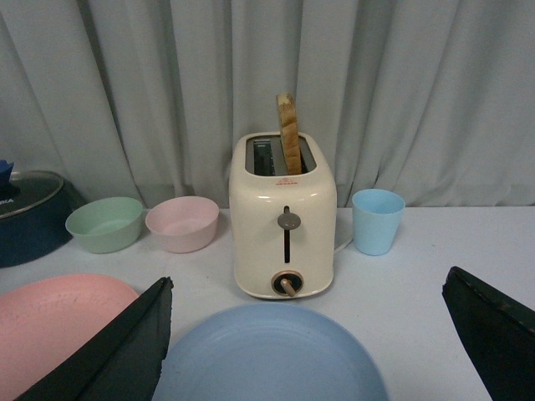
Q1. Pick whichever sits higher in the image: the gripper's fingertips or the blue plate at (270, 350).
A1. In the image, the gripper's fingertips appear higher than the blue plate at (270, 350).

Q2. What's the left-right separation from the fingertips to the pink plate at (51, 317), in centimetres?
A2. Estimate: 27.6 cm to the left.

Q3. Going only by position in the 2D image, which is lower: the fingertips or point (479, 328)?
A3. Point (479, 328) is lower in the 2D image.

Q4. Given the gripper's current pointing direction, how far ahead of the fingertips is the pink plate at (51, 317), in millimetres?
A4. Around 206 mm to go.

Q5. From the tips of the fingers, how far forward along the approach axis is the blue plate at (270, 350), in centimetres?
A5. 15.9 cm forward.

